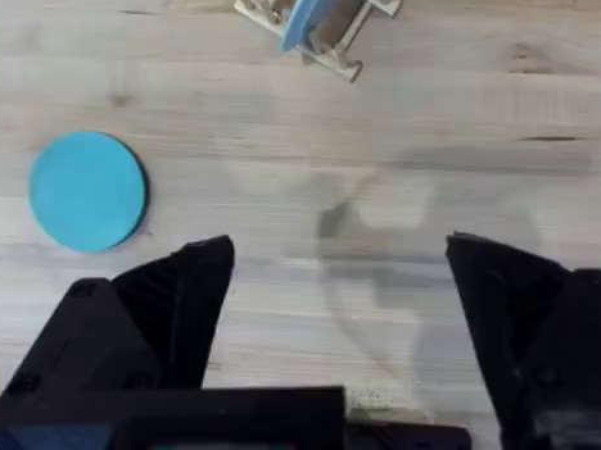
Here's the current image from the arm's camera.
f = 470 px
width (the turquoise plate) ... 5 in
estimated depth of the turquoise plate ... 18 in
